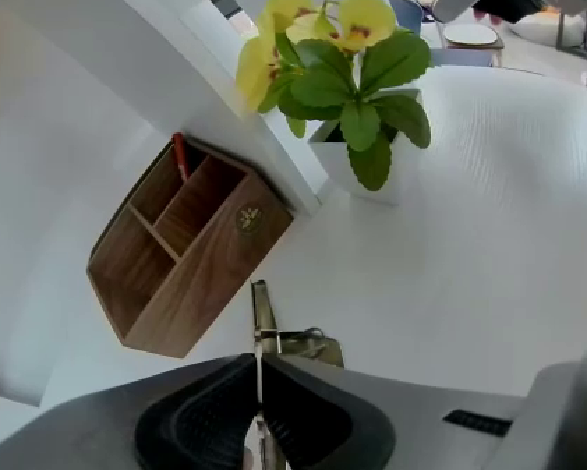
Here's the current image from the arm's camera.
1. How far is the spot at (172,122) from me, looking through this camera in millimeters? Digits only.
195
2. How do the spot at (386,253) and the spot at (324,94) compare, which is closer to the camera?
spot at (324,94)
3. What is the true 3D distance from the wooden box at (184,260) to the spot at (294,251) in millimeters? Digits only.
93
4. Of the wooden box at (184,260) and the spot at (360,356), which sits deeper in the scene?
wooden box at (184,260)
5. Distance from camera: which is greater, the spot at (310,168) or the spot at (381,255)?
spot at (310,168)
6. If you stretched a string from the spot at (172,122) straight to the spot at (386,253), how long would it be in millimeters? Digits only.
245
